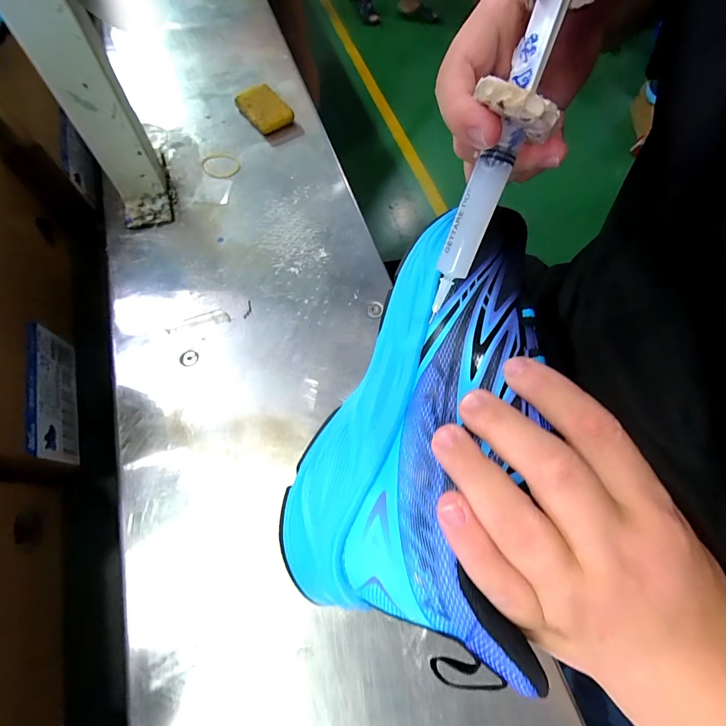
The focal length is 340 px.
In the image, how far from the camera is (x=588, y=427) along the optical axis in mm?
128

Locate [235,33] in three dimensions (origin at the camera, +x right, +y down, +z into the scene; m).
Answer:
(-0.162, -0.420, 0.439)

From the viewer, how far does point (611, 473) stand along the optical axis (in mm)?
123

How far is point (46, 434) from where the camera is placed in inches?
9.25

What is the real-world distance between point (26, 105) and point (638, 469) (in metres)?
0.47

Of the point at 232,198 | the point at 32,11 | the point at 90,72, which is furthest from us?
the point at 232,198

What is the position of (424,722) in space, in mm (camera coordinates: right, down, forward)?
(34, 196, 188)

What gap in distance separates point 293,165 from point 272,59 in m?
0.17

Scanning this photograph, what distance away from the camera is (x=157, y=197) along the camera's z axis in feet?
1.07

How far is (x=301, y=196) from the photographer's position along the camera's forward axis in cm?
34.4

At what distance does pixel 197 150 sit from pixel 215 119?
49 mm

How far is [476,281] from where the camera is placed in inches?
7.47

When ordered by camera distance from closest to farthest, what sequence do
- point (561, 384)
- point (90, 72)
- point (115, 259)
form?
point (561, 384)
point (90, 72)
point (115, 259)

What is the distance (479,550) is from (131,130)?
14.79 inches

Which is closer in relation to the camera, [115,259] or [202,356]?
[202,356]

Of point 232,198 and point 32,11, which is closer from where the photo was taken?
point 32,11

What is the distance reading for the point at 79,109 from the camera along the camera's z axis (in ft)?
0.84

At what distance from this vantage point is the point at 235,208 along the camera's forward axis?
1.095 feet

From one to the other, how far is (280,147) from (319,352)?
0.25 meters

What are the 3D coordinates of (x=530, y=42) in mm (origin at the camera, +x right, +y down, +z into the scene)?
(66, -127, 137)

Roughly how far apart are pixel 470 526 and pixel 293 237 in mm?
286

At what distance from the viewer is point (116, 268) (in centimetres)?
30.1

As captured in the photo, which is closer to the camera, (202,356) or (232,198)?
(202,356)
